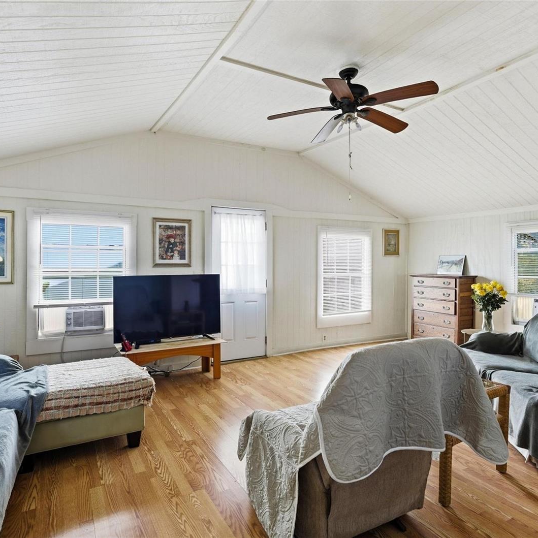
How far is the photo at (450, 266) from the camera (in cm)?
556.8
